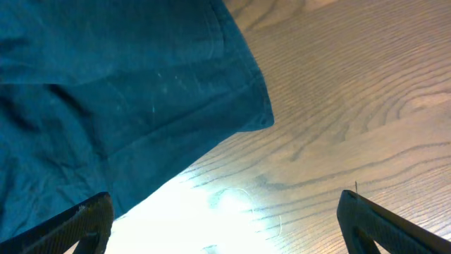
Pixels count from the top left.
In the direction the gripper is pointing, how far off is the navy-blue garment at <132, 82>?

20.5 centimeters

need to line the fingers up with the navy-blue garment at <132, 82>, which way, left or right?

left

